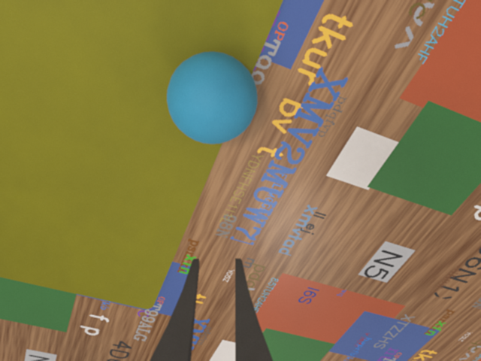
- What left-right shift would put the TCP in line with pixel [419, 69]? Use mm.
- 133 mm right
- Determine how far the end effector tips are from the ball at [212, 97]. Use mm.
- 107 mm
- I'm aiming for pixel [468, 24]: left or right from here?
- right
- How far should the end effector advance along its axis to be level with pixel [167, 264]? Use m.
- 0.161 m
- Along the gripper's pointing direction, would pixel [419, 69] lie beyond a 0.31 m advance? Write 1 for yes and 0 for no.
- 0
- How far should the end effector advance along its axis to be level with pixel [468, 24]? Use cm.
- 16.2 cm
